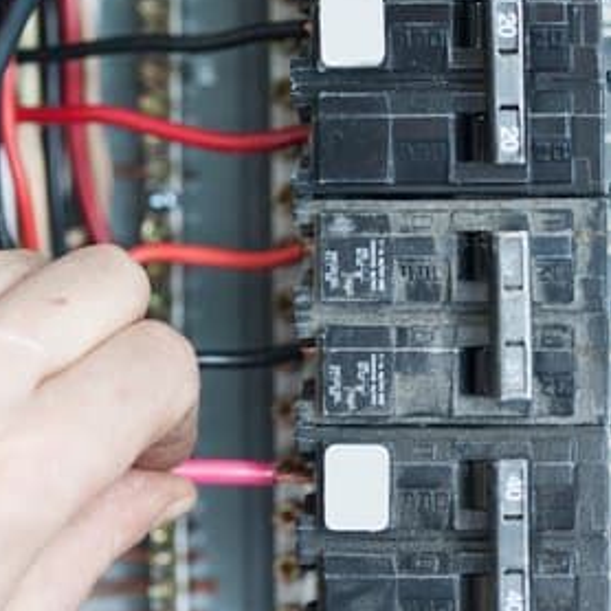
> Would the black circuit breaker seen at (458, 313) make it through a 1.3 inches-wide passage? Write 1 for yes and 0 for no.
0
> Measure the black circuit breaker seen at (458, 313) for me, longest side. In inches, please.
2.8 inches
> What's the camera depth reading for the black circuit breaker seen at (458, 313)? In inches, please.
25.6 inches
